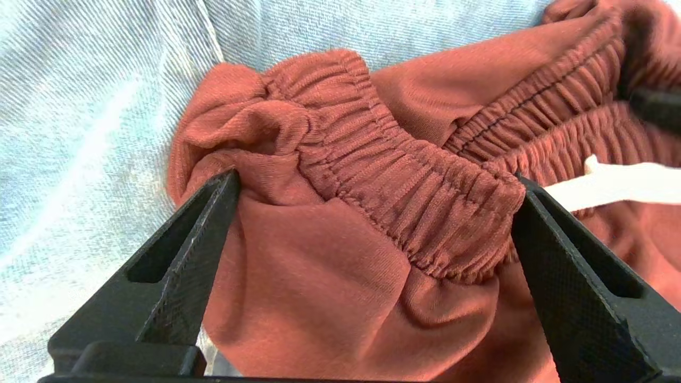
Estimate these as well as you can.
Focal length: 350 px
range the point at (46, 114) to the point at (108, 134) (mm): 19
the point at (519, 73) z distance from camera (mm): 161
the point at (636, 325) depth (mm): 67
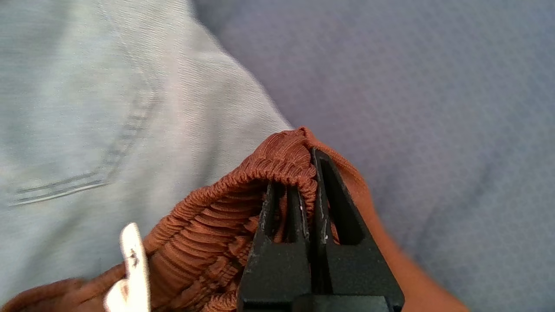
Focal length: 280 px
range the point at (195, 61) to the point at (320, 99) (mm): 93
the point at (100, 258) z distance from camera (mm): 205
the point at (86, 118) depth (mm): 205
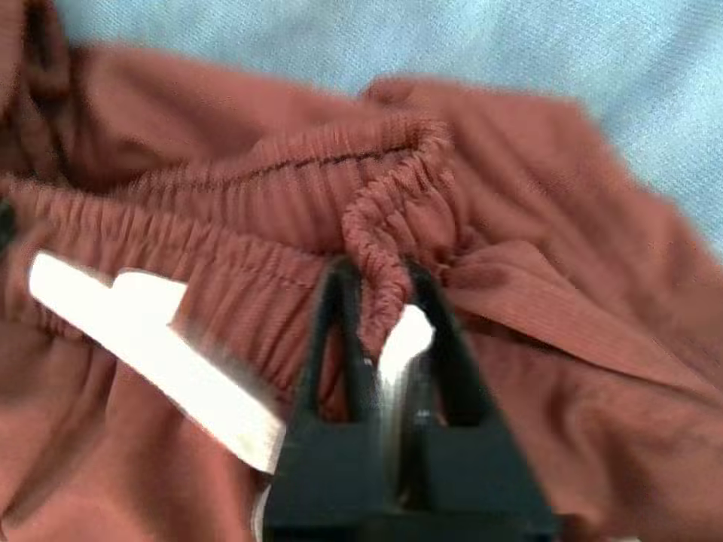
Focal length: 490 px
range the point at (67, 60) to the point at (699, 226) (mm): 207
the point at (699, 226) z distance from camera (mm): 153
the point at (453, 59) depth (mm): 151
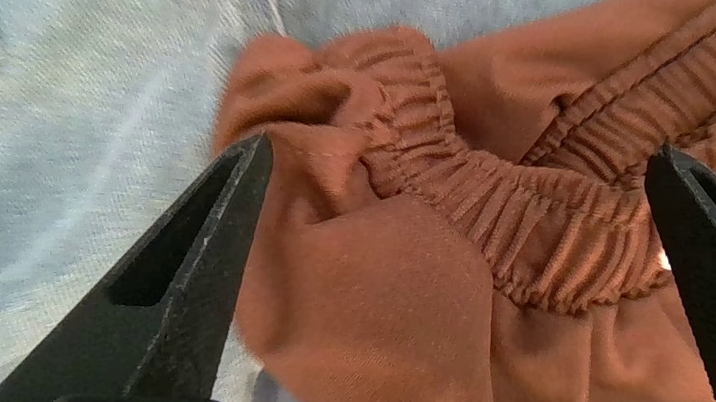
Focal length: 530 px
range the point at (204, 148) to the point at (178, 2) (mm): 49
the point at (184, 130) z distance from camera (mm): 184
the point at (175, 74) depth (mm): 181
